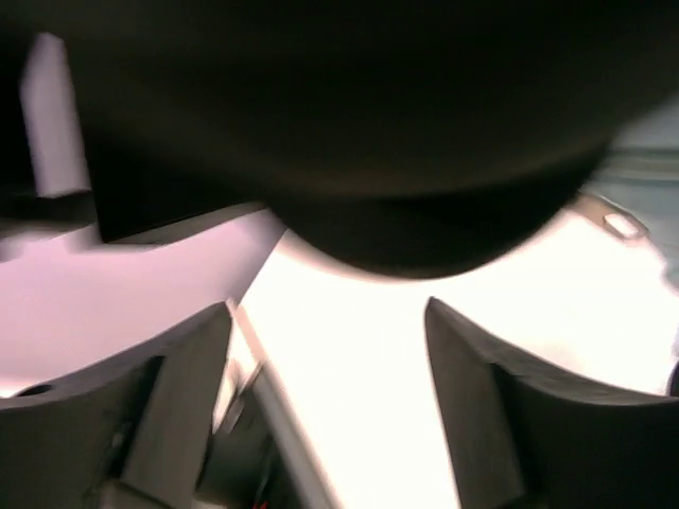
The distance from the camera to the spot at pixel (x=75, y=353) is 0.56m.
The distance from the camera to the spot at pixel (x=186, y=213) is 0.08m.
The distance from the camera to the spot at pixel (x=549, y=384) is 0.08m.
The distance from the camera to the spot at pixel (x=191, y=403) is 0.11m.
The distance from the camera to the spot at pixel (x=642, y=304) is 0.19m.
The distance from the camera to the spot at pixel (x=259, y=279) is 0.57m.
